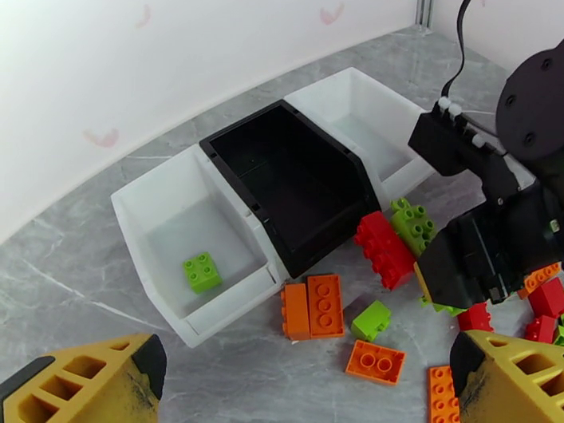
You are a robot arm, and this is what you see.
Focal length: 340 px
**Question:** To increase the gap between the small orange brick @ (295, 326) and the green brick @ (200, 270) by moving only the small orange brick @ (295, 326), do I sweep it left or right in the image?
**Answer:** right

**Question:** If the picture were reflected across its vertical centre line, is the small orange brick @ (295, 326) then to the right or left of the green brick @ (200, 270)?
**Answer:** left

